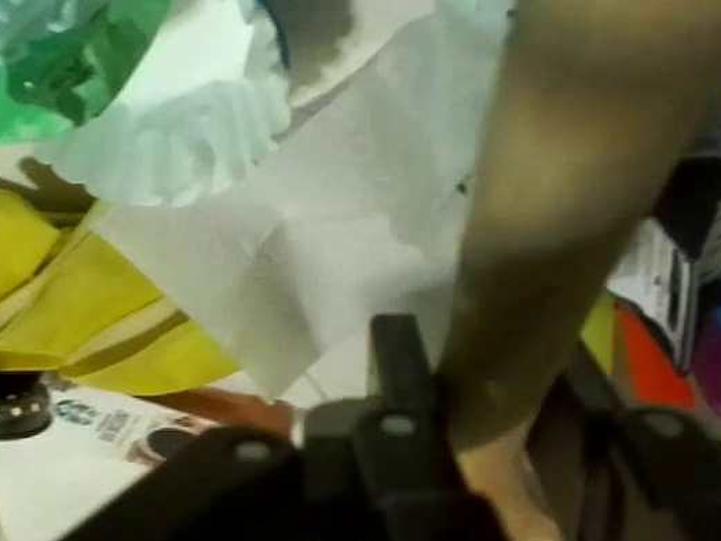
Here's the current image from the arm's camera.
Camera-to-spot at pixel x=340, y=383 range in m? Tell me briefly.
Answer:
0.672 meters, roughly.
Which is further into the scene, the spot at pixel x=152, y=109 or the spot at pixel x=348, y=373? Answer in a sentence.
Answer:
My answer is the spot at pixel x=348, y=373.
What's the z-distance of the spot at pixel x=410, y=419 from the camera in m? Answer in a sentence.
Answer:
The spot at pixel x=410, y=419 sits about 0.130 meters away.
distance from camera to the spot at pixel x=424, y=77 in m? Answer in a sentence.
Answer:
The spot at pixel x=424, y=77 sits about 0.284 meters away.
please estimate depth for the spot at pixel x=654, y=320
[m] Answer in a sentence.
Answer:
Its depth is about 0.400 meters.
Is the spot at pixel x=3, y=364 more distant from the camera than 0.8 meters? (Y/N)
Answer:
N
